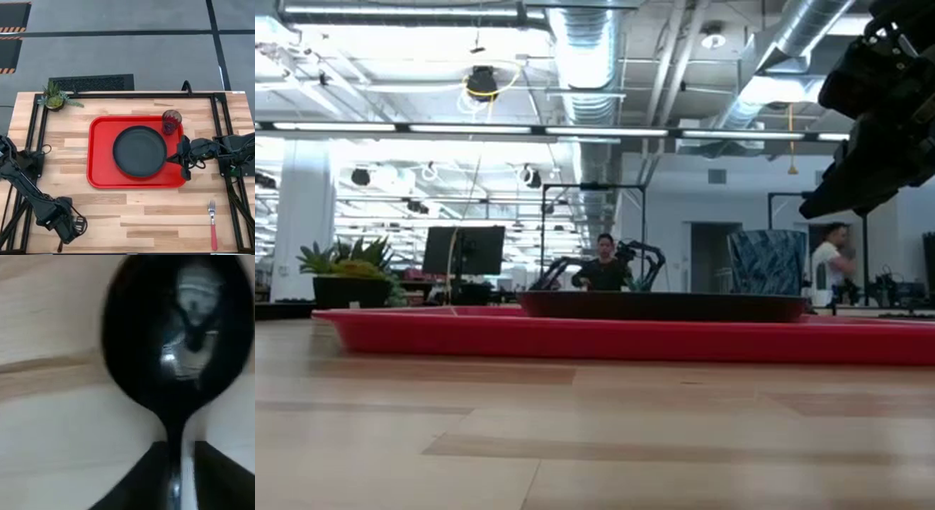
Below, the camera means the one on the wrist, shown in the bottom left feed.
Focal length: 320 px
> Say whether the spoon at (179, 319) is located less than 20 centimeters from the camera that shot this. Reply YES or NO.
YES
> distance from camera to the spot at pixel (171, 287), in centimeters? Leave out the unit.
8.0
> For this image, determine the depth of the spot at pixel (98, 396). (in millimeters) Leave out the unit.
101
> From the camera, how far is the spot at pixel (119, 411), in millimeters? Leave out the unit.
103
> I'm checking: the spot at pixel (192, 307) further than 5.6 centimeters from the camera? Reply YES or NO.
YES
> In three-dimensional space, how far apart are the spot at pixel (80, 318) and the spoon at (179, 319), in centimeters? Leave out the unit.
2.8
